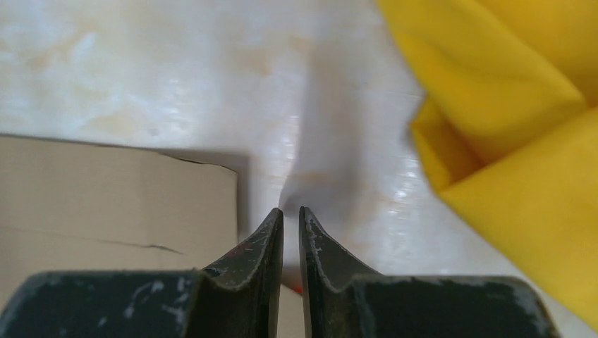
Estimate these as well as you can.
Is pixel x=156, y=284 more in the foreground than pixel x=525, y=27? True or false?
True.
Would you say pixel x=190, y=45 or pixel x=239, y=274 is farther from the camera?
pixel x=190, y=45
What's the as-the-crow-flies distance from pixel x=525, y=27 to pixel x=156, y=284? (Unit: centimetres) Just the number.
11.3
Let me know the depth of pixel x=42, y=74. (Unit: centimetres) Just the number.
14.8
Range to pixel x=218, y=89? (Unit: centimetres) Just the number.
13.6
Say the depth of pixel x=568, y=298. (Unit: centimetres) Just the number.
11.5
